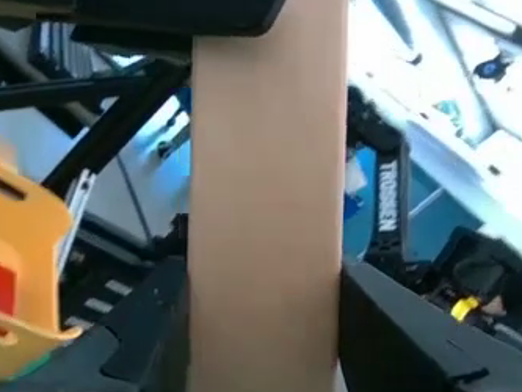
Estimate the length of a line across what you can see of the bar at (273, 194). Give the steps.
True size ≈ 2.8 cm
Endpoints: (191, 192), (343, 196)
Size in pixels = √((343 - 191)² + (196 - 192)²) = 152 px
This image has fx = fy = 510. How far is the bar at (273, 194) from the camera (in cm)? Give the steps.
Distance = focal length · true size / size in pixels = 510 · 2.8 / 152 = 9.4 cm
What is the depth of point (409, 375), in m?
0.069
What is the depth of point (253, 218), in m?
0.095
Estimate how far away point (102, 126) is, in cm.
59.4
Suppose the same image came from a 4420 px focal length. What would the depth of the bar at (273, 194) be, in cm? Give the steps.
Distance = focal length · true size / size in pixels = 4420 · 2.8 / 152 = 81.4 cm
